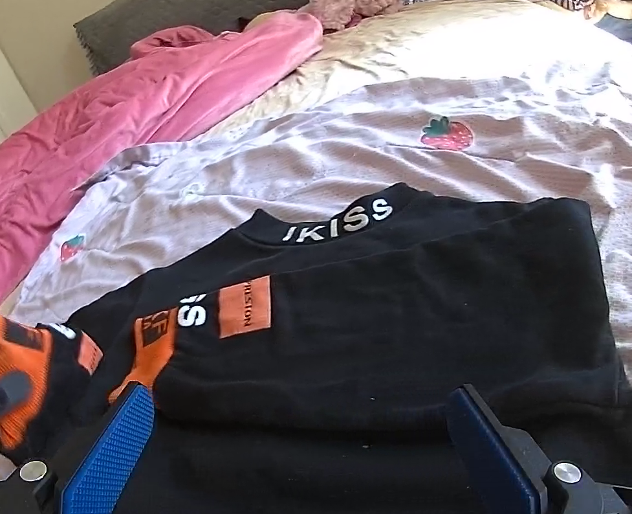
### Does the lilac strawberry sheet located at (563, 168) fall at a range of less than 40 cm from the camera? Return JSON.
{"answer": true}

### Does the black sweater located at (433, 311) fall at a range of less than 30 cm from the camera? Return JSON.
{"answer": true}

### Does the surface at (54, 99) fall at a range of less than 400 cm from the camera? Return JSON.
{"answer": true}

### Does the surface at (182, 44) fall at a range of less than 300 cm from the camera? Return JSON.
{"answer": true}

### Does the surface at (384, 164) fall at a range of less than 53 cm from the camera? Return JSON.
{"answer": true}

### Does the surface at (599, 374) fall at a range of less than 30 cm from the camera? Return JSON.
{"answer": true}

